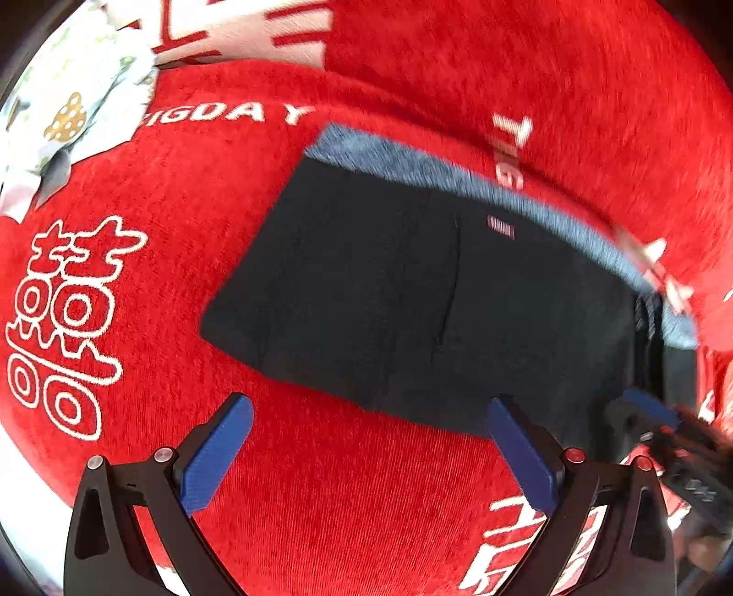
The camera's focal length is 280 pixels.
From the camera's viewpoint, the closer of the spot at [501, 435] and the spot at [315, 416] is the spot at [501, 435].
The spot at [568, 129] has a depth from the camera of 16.6cm.
Looking through the camera, the spot at [313, 475] is about 14.3cm away.
The photo places the spot at [498, 94] at a depth of 16.8cm.
The distance of the spot at [498, 94] from the spot at [313, 475] is about 31.1cm.
In camera coordinates, the spot at [304, 216] has a depth of 16.3cm.
The spot at [183, 289] is at a depth of 14.9cm.
